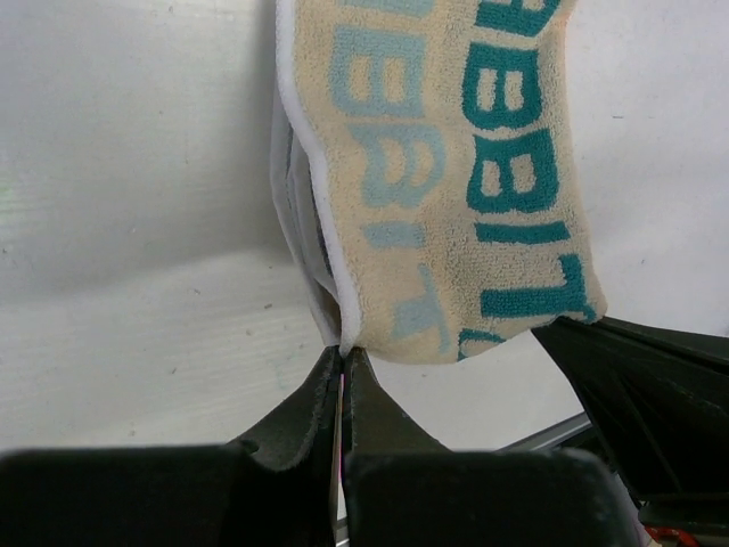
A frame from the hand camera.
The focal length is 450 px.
the spot at pixel (203, 71) distance from viewpoint: 0.15 m
depth to the spot at pixel (510, 111): 0.19 m
lens-to-spot at pixel (193, 47) distance: 0.15 m
farther from lens, the spot at pixel (34, 143) or the spot at pixel (141, 267): the spot at pixel (141, 267)
estimated depth of the spot at pixel (385, 223): 0.15 m
the spot at pixel (428, 292) camera range: 0.16 m
Euclidean distance the spot at pixel (34, 143) to the spot at pixel (193, 47): 0.06 m
